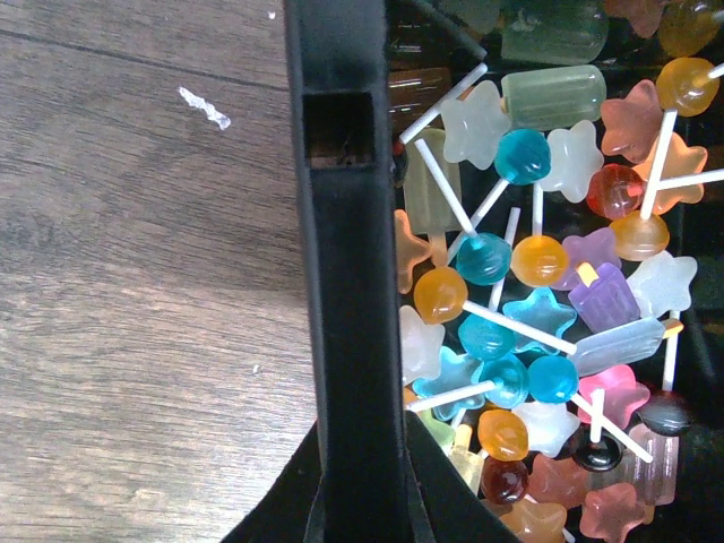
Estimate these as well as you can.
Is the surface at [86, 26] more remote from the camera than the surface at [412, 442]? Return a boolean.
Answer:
True
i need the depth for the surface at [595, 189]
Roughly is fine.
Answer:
It's about 0.12 m away.
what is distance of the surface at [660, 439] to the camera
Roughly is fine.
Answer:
Approximately 0.13 m.
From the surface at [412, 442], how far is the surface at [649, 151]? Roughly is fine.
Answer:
Looks like 0.10 m.
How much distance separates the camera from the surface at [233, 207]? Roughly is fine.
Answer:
It's roughly 0.12 m from the lens.
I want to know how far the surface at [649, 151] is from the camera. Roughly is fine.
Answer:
The surface at [649, 151] sits about 0.12 m away.
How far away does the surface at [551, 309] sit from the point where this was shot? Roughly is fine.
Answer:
Roughly 0.12 m.
